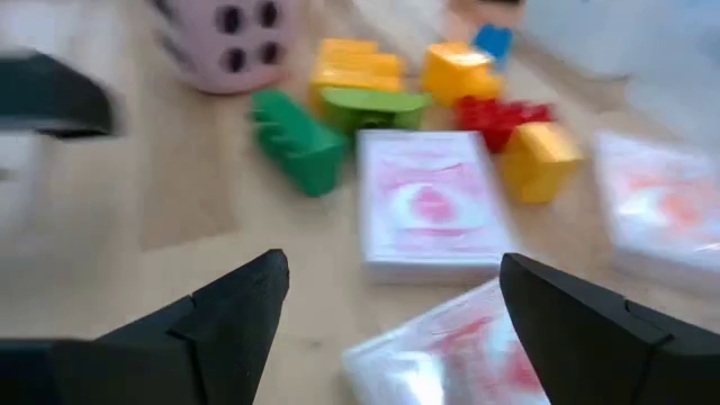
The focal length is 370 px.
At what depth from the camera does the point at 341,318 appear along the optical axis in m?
0.152

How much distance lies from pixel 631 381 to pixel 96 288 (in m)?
0.182

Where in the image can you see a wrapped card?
(467, 354)

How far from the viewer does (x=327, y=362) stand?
5.50 inches

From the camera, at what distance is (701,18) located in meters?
0.233

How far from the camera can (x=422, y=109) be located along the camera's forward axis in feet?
0.705

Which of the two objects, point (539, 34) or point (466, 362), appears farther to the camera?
point (539, 34)

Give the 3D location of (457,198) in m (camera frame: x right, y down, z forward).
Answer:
(0.047, -0.003, 0.180)

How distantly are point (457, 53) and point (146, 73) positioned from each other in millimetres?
228

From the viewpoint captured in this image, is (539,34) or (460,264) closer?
(460,264)

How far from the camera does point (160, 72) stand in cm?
27.3

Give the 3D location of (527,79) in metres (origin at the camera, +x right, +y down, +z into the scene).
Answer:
(0.141, -0.106, 0.310)

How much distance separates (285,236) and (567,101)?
9.75 inches

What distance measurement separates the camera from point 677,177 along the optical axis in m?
0.203

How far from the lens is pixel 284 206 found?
0.193 m

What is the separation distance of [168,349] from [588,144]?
0.277 metres

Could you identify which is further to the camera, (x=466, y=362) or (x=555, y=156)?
(x=555, y=156)

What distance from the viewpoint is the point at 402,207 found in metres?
0.173
